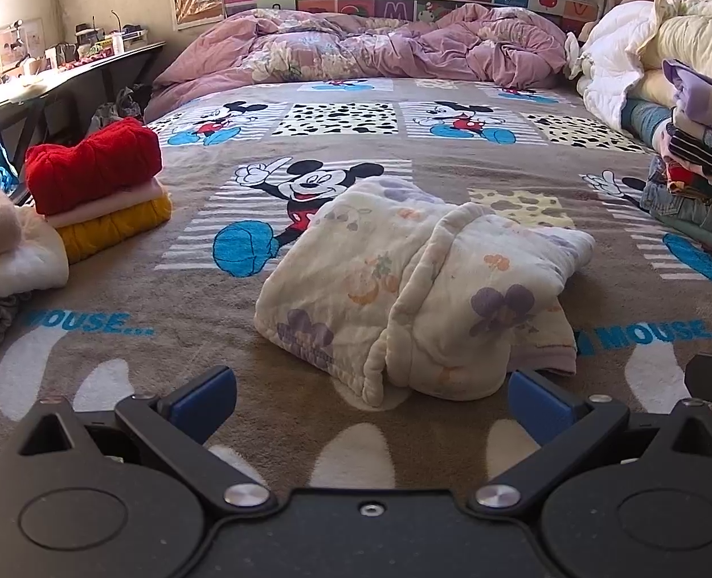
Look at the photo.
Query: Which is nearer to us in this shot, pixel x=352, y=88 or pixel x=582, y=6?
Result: pixel x=352, y=88
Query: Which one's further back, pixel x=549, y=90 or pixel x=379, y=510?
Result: pixel x=549, y=90
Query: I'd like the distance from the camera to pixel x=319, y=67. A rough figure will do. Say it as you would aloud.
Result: fifty-three inches
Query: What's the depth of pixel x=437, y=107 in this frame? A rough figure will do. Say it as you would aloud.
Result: forty inches
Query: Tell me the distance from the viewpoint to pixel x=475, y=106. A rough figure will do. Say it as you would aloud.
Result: forty inches
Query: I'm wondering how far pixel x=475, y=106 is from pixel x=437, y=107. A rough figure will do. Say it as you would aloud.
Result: four inches
